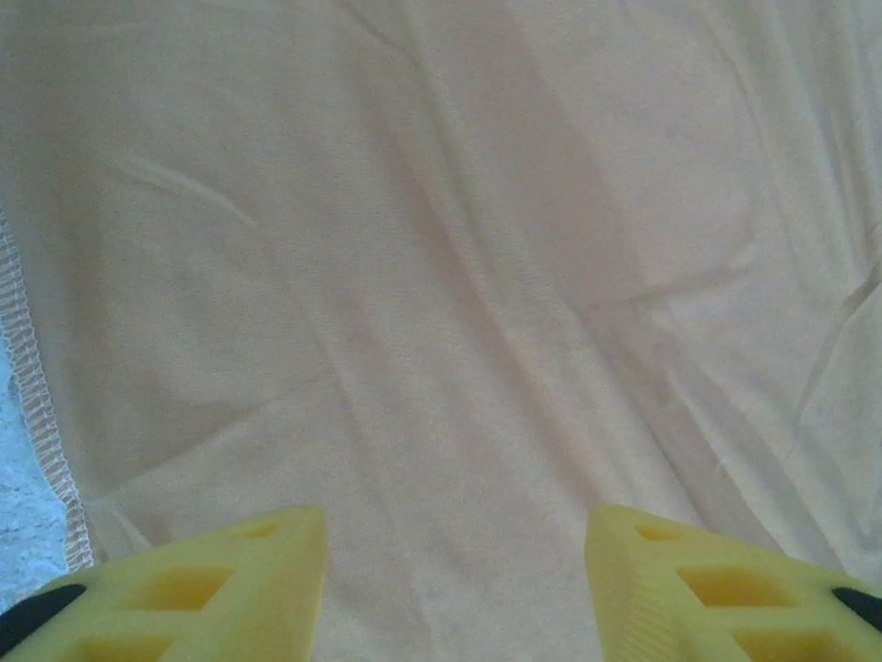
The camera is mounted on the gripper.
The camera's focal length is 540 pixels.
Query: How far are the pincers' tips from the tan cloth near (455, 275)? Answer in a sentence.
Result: The gap from the gripper tips to the tan cloth near (455, 275) is around 0.10 metres.
